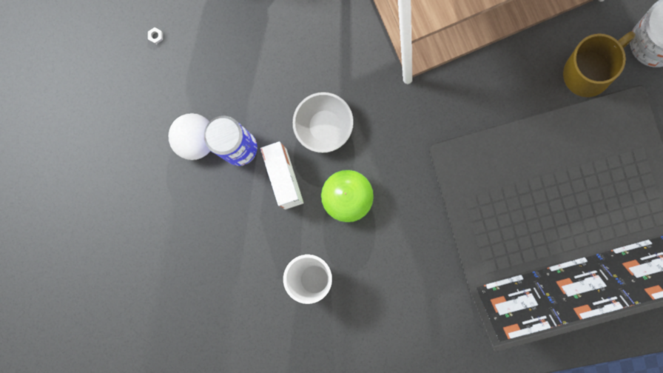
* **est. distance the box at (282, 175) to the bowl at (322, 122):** 0.4 ft
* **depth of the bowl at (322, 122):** 4.8 ft
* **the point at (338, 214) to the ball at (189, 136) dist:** 0.8 ft
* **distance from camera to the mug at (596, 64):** 4.8 ft
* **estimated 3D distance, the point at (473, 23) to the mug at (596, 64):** 0.6 ft
